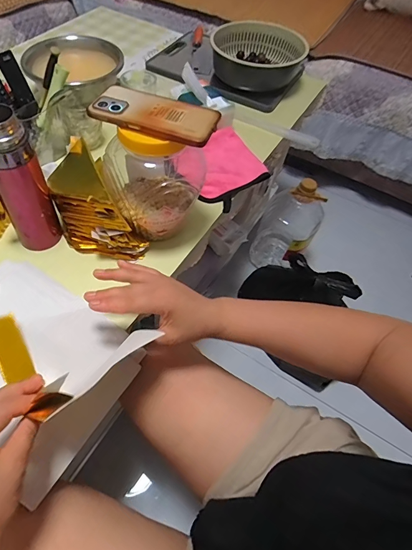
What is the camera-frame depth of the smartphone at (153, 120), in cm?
45.2
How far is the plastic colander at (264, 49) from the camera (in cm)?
83.3
